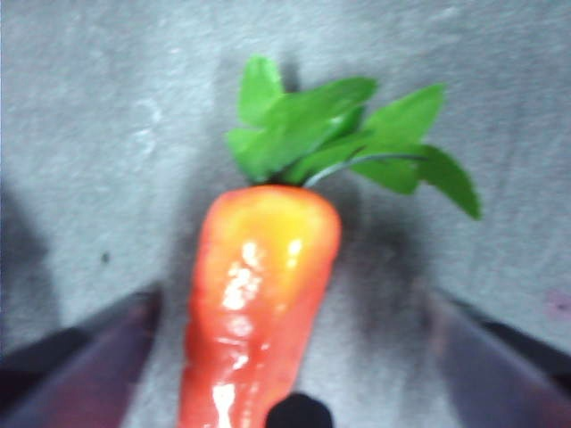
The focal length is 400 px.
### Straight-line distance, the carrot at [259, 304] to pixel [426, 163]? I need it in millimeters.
Approximately 72 mm

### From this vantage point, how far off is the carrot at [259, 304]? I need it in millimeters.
Approximately 105 mm

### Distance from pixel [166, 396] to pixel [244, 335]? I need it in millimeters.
Approximately 23 mm

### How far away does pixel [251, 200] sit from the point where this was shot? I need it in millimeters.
Approximately 110 mm

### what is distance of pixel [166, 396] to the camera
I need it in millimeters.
Approximately 98 mm

